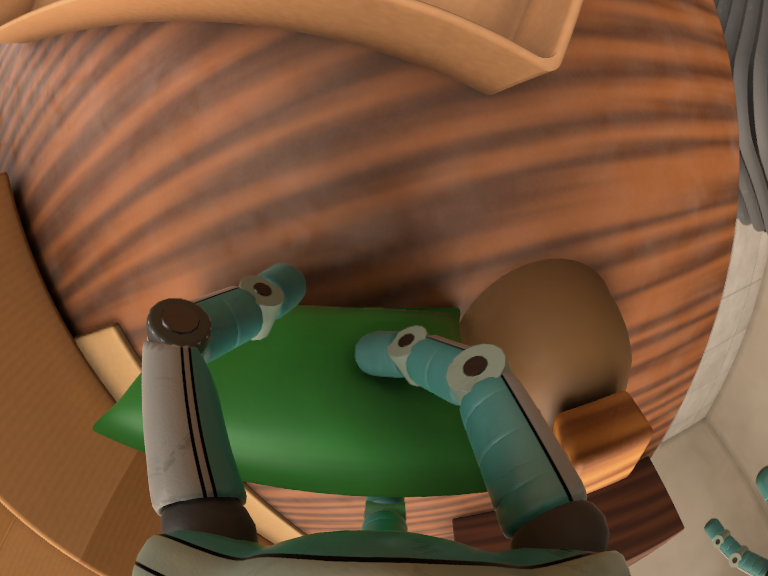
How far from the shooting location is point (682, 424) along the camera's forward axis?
152.0cm

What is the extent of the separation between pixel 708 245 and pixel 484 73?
0.926 ft

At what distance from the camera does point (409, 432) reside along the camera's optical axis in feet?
0.353

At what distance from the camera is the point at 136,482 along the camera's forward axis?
0.857 ft

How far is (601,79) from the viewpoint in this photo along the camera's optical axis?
138 millimetres

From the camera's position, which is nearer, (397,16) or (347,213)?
(397,16)

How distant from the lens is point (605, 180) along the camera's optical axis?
0.170 metres

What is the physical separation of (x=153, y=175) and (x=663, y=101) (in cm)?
38.8

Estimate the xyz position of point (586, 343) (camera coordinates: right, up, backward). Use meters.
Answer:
(0.117, -0.032, -0.151)

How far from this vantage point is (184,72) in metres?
0.144

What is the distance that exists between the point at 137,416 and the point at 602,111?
0.322 metres

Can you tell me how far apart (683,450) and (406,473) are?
3.032 meters

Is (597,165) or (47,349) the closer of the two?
(597,165)

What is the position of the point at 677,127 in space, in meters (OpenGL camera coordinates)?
(0.230, 0.126, -0.142)

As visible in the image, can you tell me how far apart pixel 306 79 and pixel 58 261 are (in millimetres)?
335

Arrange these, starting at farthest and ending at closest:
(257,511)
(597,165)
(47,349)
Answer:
(257,511) > (47,349) > (597,165)

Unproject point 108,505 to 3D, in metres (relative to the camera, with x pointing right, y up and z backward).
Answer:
(-0.335, -0.265, -0.203)

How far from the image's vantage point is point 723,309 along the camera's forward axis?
104.0cm

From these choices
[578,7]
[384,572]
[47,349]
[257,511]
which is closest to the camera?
[384,572]

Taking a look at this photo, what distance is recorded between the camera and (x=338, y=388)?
119 mm

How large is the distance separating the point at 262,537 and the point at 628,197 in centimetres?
76.7

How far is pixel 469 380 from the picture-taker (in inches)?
3.03

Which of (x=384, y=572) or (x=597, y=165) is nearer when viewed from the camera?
(x=384, y=572)
